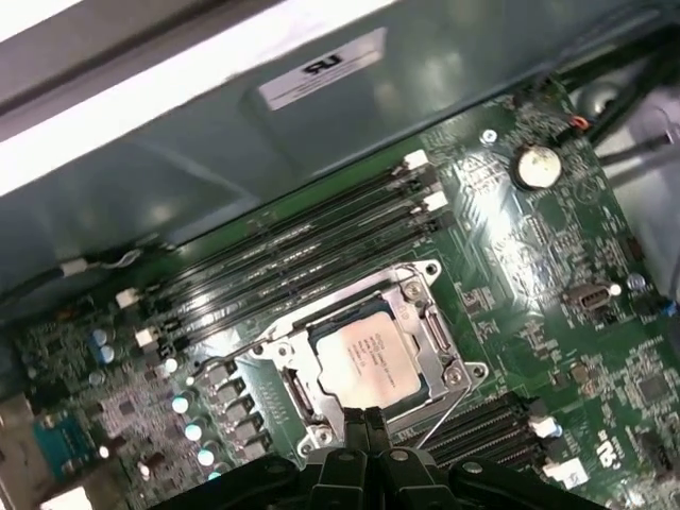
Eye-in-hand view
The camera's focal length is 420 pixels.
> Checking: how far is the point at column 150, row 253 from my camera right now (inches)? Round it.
8 inches.
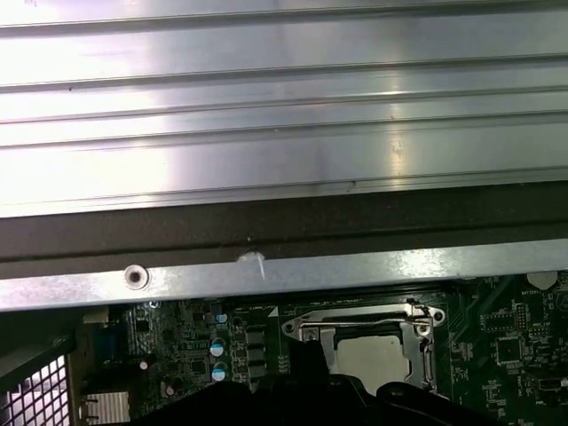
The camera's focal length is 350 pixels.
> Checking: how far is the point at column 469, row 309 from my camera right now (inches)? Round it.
9 inches.
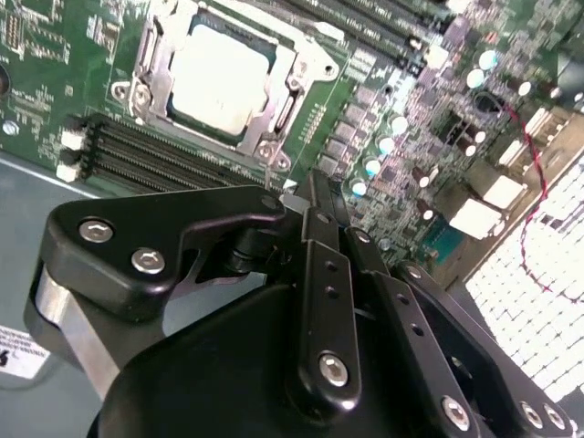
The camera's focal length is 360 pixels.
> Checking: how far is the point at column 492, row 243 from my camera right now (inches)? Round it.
7 inches.
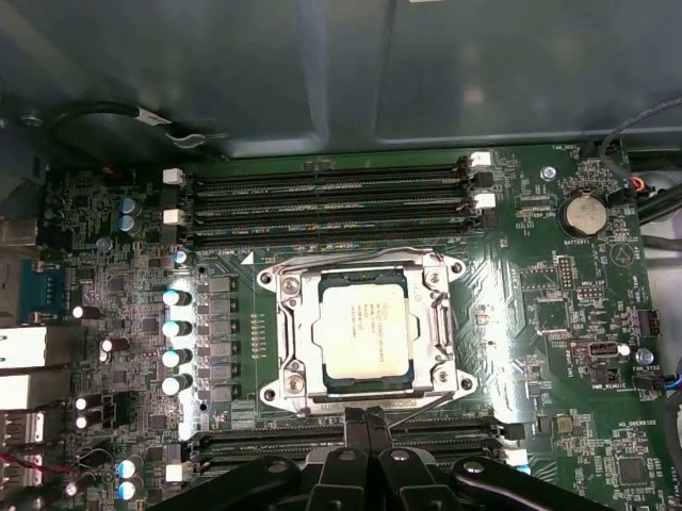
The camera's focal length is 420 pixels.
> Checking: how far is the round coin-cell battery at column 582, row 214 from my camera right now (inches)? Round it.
8 inches.
